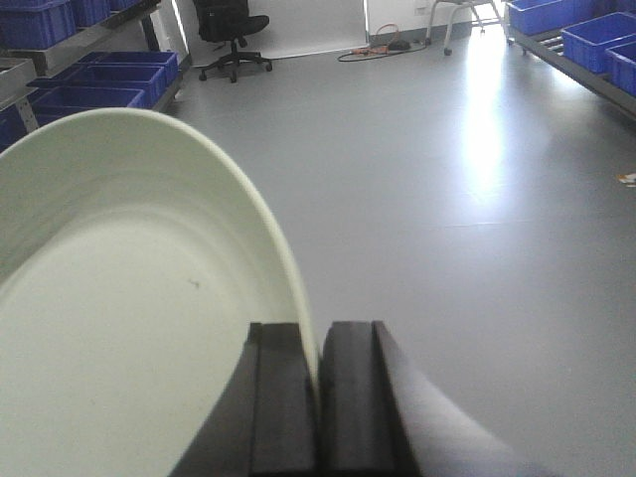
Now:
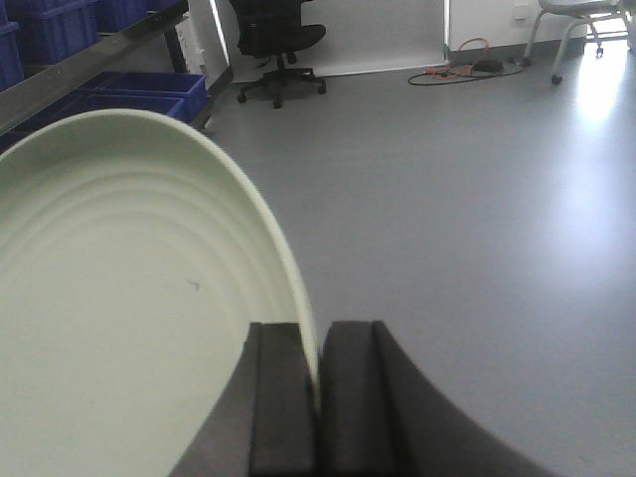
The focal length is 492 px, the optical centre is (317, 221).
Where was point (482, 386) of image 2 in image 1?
[430, 313]
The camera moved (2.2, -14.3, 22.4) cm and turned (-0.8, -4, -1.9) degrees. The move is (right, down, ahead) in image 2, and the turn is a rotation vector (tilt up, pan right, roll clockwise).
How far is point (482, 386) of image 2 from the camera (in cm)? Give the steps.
Match in image 1: (430, 313)
Lens distortion: small
Without the rotation = (430, 313) rotated by (0.8, 4, 1.9) degrees = (463, 312)
Shift in y = 312 - 386 = -74 px
Pixels from centre = 312 - 221 = 91 px
Depth = (focal length * move down - pixels from centre * move ahead) / shift = (492 * (-14.3) - 91 * 22.4) / (-74) = (-7035.6 - 2038.4) / (-74) = -9074 / (-74) = 122.6 cm
